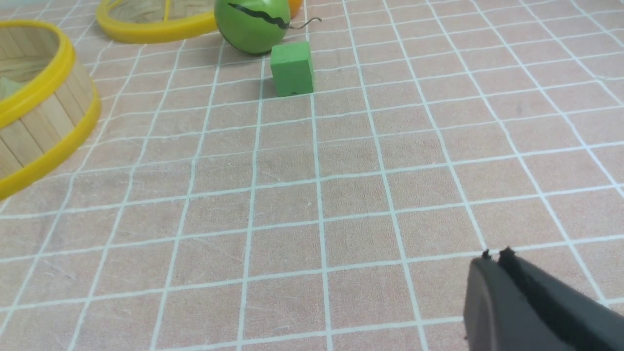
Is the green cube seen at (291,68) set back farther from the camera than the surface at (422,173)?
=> Yes.
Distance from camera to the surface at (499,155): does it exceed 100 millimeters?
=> Yes.
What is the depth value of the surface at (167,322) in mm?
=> 258 millimeters.
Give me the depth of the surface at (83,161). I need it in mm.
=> 378 millimeters.
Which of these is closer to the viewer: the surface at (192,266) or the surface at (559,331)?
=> The surface at (559,331).
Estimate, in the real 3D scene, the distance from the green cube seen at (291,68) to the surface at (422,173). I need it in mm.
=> 158 millimeters.
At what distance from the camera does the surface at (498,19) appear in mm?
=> 482 millimeters.
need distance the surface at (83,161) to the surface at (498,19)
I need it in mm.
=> 437 millimeters.
